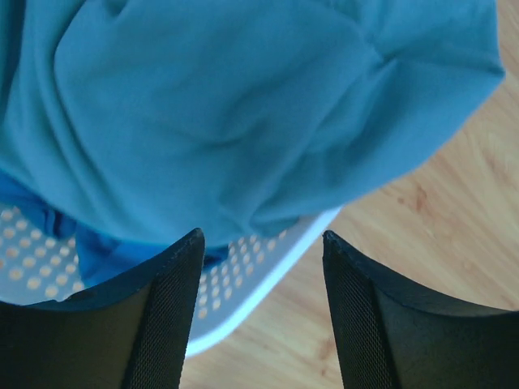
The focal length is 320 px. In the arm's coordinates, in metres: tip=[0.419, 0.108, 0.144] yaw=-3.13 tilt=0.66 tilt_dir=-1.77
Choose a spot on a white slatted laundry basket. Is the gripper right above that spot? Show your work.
White slatted laundry basket: pixel (38, 265)
Where the gripper would land: (252, 216)
Error right in the image ≈ -0.139 m
Error up in the image ≈ -0.039 m
Image right, in the arm's axes = (cos(yaw), sin(yaw)) = (cos(-3.13), sin(-3.13)) = (-1.000, -0.012)
Image up, in the arm's axes = (-sin(yaw), cos(yaw)) = (0.012, -1.000)
Move = error right * image right + error up * image up = -0.139 * (-1.000, -0.012) + (-0.039) * (0.012, -1.000) = (0.139, 0.041) m
Goal = tip + move = (0.419, 0.108) + (0.139, 0.041) = (0.558, 0.149) m
Distance to move = sqrt(0.139^2 + 0.041^2) = 0.145 m
Lined up (within 0.02 m)? 0.145 >= 0.02, so no
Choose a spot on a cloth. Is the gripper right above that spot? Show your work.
Cloth: pixel (159, 119)
Where the gripper would land: (252, 216)
Error right in the image ≈ -0.049 m
Error up in the image ≈ 0.056 m
Image right, in the arm's axes = (cos(yaw), sin(yaw)) = (cos(-3.13), sin(-3.13)) = (-1.000, -0.012)
Image up, in the arm's axes = (-sin(yaw), cos(yaw)) = (0.012, -1.000)
Move = error right * image right + error up * image up = -0.049 * (-1.000, -0.012) + 0.056 * (0.012, -1.000) = (0.050, -0.055) m
Goal = tip + move = (0.419, 0.108) + (0.050, -0.055) = (0.469, 0.053) m
Distance to move = sqrt(0.050^2 + (-0.055)^2) = 0.074 m
Lined up (within 0.02 m)? 0.074 >= 0.02, so no
